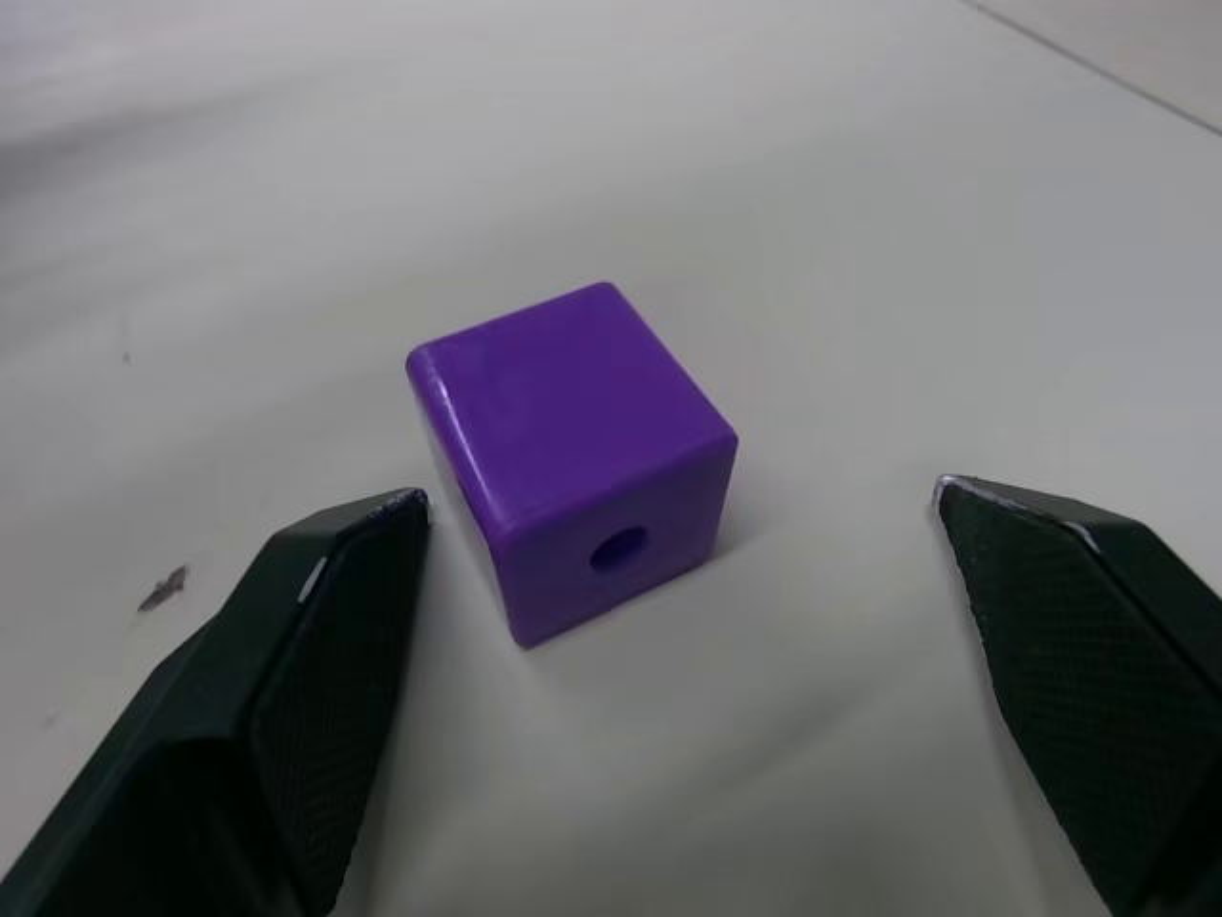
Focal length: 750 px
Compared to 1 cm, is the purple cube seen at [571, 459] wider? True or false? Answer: True
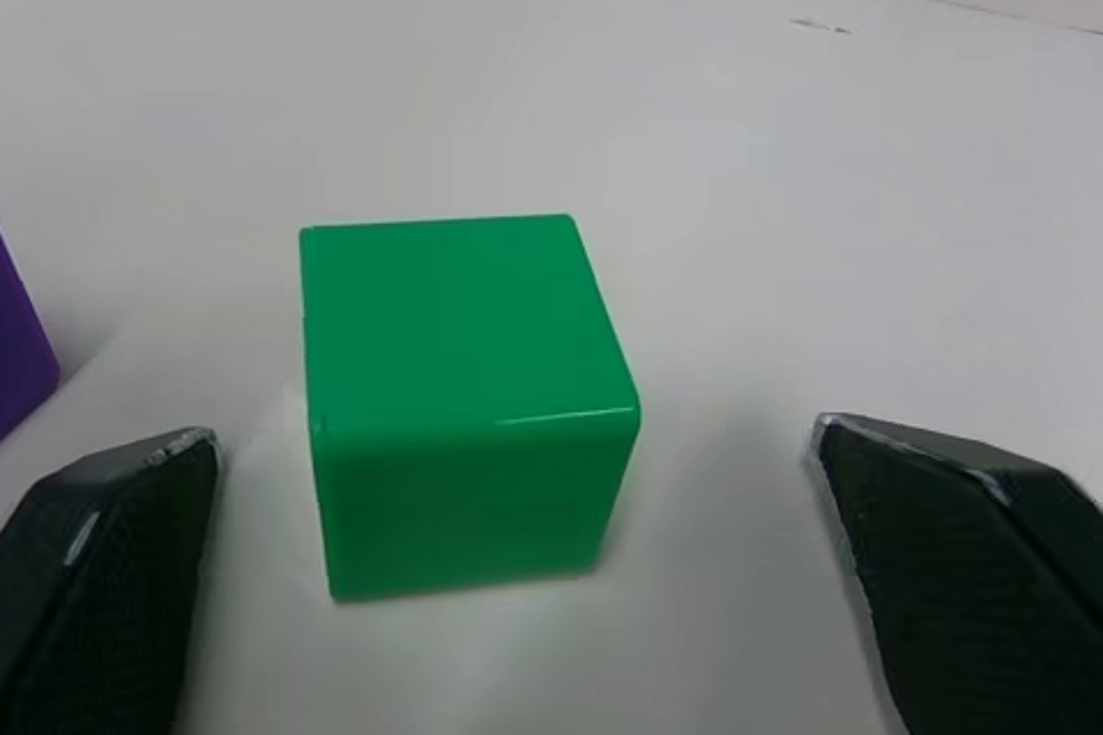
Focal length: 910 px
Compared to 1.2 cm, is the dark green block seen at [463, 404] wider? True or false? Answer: True
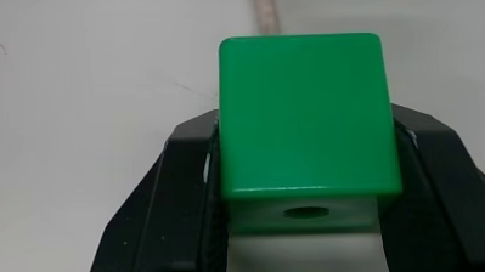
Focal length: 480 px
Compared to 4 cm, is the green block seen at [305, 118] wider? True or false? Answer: False
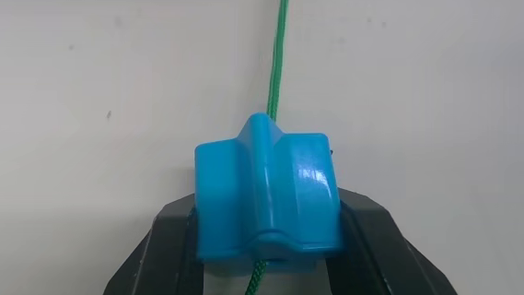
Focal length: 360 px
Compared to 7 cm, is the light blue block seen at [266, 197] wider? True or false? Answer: False
